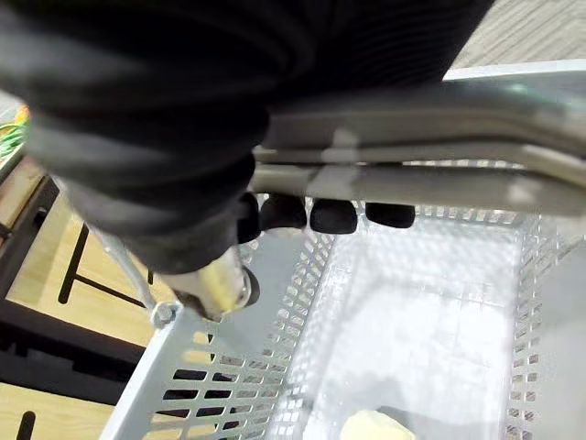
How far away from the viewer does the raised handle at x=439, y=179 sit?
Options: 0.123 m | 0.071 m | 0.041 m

0.071 m

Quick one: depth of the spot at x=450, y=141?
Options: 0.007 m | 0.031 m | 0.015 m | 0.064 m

0.064 m

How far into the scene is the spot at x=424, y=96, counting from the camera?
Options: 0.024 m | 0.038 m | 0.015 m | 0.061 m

0.061 m

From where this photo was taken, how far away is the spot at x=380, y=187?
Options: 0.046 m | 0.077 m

0.077 m

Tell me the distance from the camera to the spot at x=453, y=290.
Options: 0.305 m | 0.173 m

0.305 m

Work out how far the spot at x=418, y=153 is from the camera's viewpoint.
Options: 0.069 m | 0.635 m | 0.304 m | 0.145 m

0.069 m

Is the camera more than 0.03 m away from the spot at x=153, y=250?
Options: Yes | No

Yes

